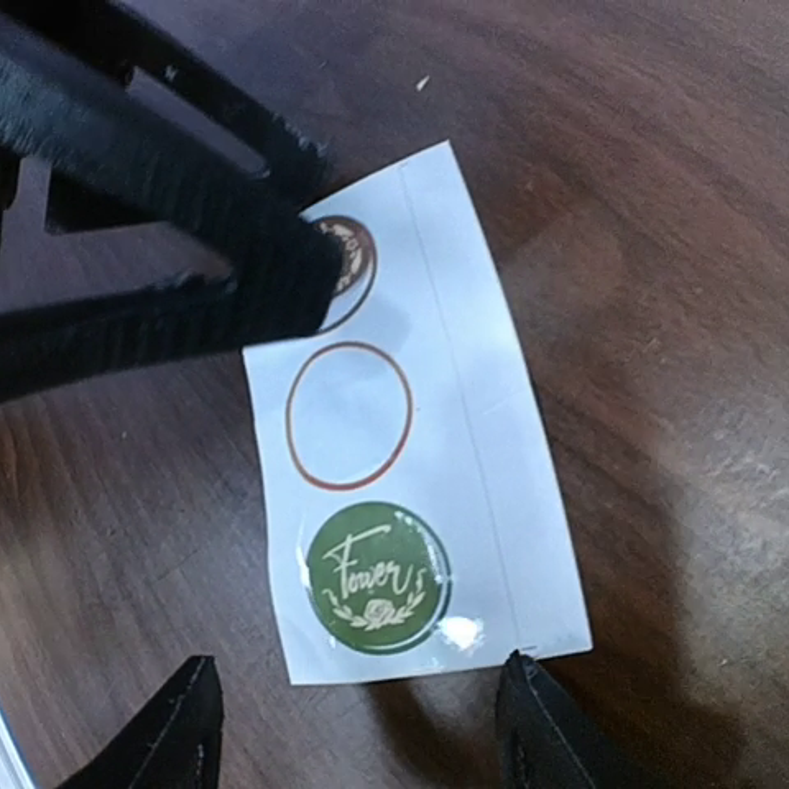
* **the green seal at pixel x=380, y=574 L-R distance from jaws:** 0.5 centimetres to the right
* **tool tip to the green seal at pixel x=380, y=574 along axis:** 2.5 centimetres
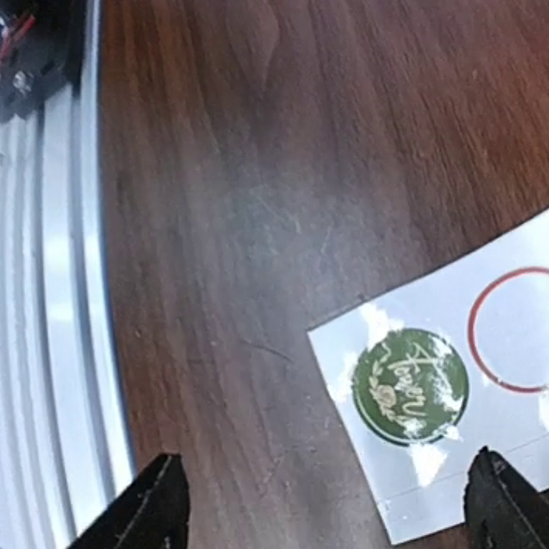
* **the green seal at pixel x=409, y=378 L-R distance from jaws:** 2.3 centimetres to the right
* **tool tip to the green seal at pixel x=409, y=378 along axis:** 4.4 centimetres
